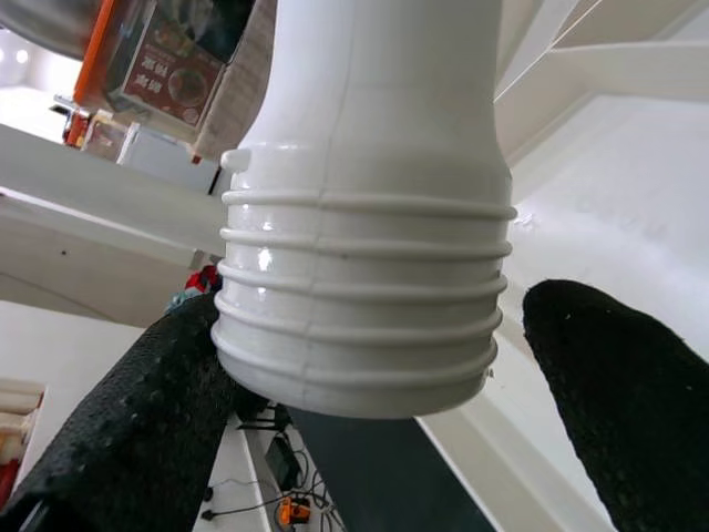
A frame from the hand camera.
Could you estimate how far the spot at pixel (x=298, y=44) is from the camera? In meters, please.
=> 0.07
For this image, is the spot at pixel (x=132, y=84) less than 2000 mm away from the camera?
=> Yes
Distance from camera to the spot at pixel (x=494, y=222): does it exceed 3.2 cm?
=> Yes
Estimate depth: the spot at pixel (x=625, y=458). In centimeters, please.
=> 7
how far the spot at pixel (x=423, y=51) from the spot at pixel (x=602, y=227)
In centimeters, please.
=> 15
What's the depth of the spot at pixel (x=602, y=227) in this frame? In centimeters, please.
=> 18
